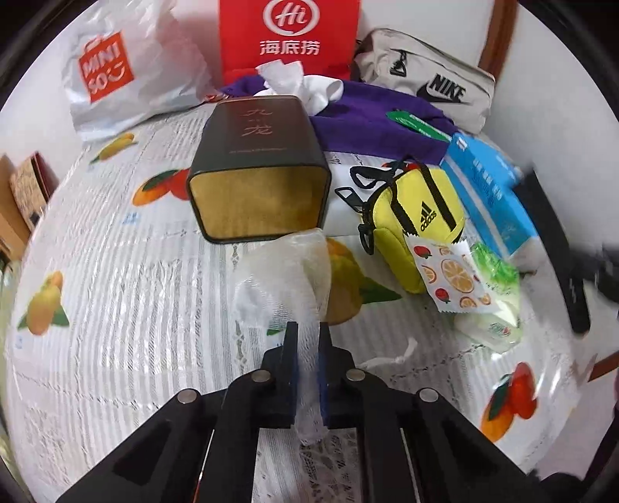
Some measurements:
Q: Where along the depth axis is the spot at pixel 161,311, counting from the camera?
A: Approximately 0.128 m.
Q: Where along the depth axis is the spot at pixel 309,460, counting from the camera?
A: Approximately 0.093 m.
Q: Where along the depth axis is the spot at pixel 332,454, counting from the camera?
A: Approximately 0.095 m.
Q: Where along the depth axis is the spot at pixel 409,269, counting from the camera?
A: Approximately 0.134 m.
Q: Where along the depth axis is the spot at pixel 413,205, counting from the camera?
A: Approximately 0.151 m.
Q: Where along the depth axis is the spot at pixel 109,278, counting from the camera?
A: Approximately 0.133 m.
